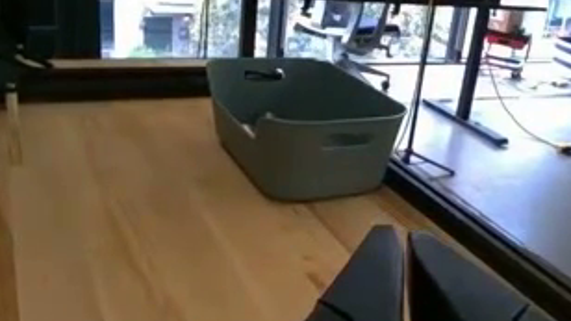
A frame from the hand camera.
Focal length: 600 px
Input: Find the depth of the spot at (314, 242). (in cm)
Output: Approx. 47.1 cm
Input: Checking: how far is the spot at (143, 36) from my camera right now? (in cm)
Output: Approx. 356.5 cm
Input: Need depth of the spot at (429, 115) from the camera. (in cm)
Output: Approx. 373.6 cm
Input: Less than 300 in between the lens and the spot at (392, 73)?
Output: Yes
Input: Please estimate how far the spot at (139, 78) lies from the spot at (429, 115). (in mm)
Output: Approx. 3138 mm
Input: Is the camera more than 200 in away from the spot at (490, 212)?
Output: No
